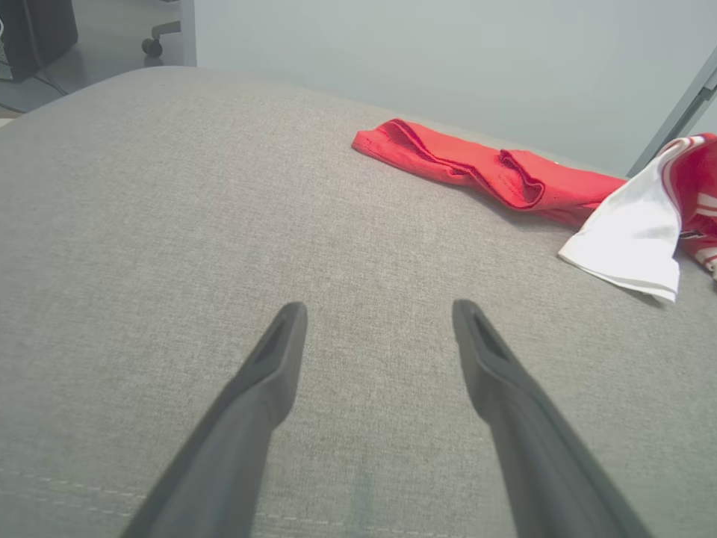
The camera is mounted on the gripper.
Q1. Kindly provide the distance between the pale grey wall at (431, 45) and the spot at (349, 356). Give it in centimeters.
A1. 65 centimeters

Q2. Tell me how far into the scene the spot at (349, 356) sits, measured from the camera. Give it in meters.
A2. 0.19 meters

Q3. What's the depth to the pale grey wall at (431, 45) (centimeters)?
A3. 64 centimeters

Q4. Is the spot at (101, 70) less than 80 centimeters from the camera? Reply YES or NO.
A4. NO

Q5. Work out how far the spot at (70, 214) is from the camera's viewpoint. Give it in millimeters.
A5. 217 millimeters

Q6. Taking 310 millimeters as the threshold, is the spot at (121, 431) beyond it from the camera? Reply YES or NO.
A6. NO

